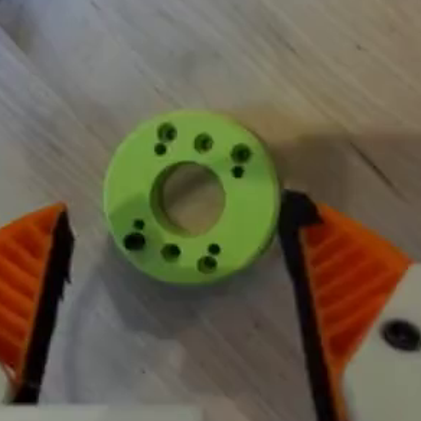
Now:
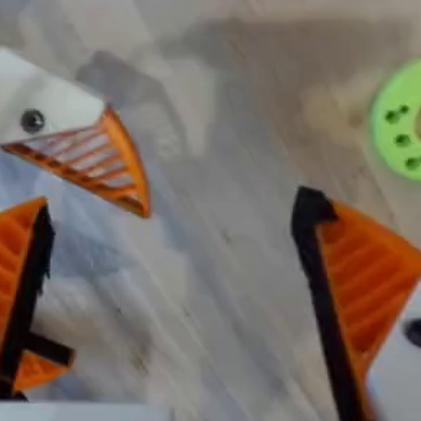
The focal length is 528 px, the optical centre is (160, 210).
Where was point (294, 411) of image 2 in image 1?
out of view
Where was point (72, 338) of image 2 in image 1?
out of view
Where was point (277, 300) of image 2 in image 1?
out of view
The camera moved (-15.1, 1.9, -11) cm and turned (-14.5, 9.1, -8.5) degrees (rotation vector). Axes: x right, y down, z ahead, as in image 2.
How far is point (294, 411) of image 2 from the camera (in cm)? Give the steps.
Same point in image 1: out of view, so can't triangulate
Depth by eye ≈ 45.6 cm
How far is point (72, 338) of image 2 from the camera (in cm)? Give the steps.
Same point in image 1: out of view, so can't triangulate
Depth by eye ≈ 45.9 cm
